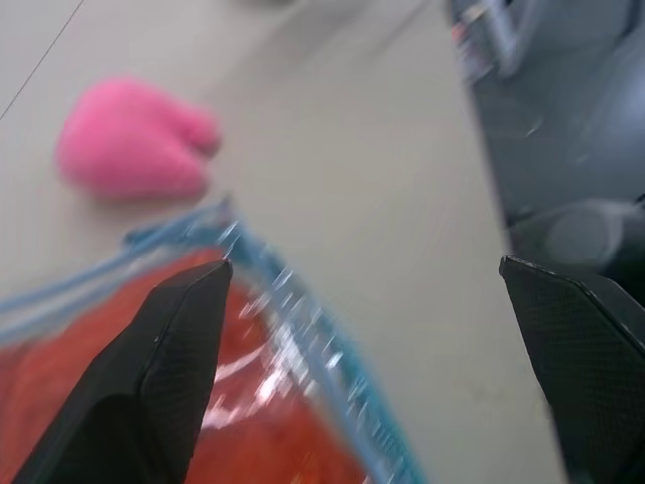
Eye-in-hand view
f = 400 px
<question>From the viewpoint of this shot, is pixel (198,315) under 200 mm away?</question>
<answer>yes</answer>
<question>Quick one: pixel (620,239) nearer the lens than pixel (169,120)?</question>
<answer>no</answer>
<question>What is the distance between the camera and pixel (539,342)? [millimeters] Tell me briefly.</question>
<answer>Looks like 84 mm.</answer>
